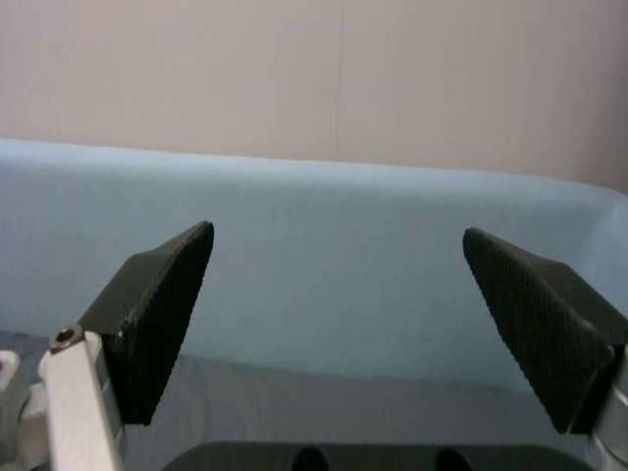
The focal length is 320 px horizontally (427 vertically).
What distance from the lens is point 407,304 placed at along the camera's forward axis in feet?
2.47

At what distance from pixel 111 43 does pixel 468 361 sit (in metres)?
1.04

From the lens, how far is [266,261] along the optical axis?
753mm

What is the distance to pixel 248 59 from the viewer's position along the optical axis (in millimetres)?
765

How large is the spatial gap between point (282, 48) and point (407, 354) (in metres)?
0.63

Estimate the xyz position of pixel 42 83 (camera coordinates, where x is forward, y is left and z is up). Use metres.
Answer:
(0.796, 0.679, 0.289)

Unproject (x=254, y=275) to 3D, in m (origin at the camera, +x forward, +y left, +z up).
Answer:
(0.761, 0.136, -0.069)

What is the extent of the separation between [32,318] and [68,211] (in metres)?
0.27

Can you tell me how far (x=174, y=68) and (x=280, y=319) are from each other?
53.0 centimetres

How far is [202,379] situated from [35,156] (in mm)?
550

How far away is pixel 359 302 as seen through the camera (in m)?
0.76

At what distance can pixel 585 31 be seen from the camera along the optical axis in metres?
0.72

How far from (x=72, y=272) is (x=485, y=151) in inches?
41.88

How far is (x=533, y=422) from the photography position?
0.69 m

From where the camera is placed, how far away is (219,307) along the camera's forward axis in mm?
778

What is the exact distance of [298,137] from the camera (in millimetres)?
805

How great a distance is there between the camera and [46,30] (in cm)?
76.8

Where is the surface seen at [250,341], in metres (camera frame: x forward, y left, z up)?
(0.794, 0.152, -0.197)
